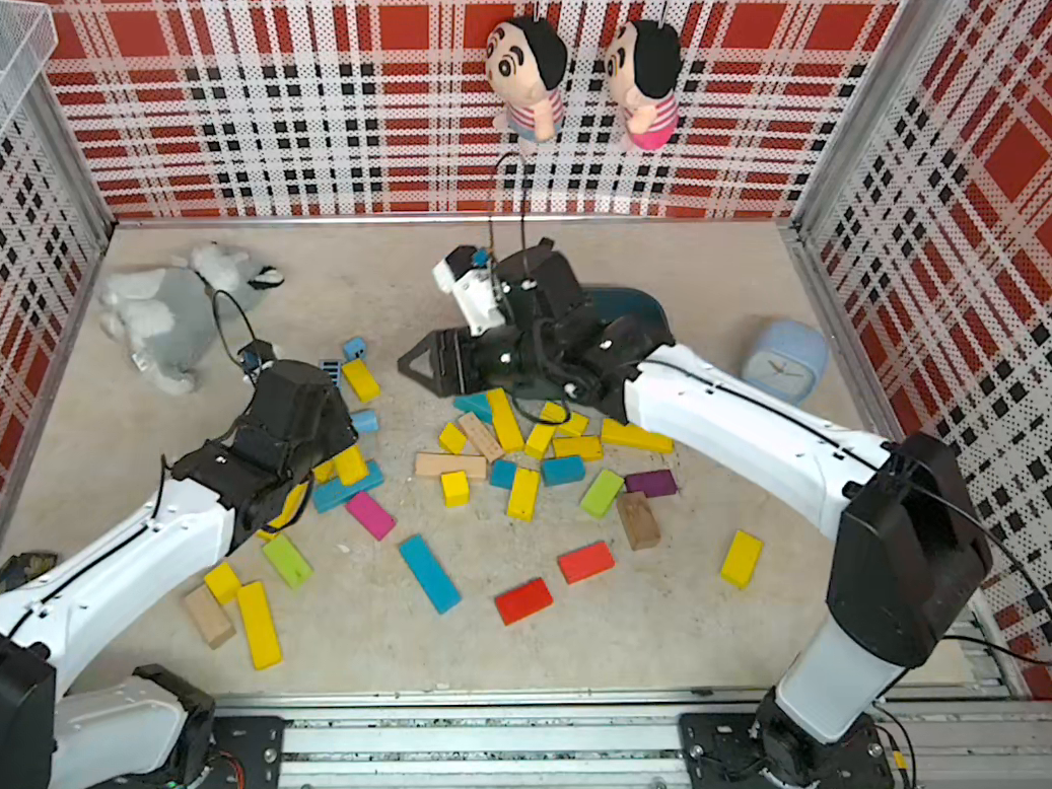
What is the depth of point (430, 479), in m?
0.951
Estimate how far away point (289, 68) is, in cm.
106.2
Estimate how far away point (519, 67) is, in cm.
92.9
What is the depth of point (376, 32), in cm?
102.2
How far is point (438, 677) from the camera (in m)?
0.801
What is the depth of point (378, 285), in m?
1.149
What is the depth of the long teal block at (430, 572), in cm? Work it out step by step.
Edge pixels: (405, 536), (454, 608)
Real size ≈ 10.0 cm
Size in pixels = √((454 − 405)² + (608 − 536)²) = 87 px
Focal length ≈ 740 px
Distance from the camera = focal length × real size ÷ size in pixels = 740 × 10.0 ÷ 87 = 85.1 cm
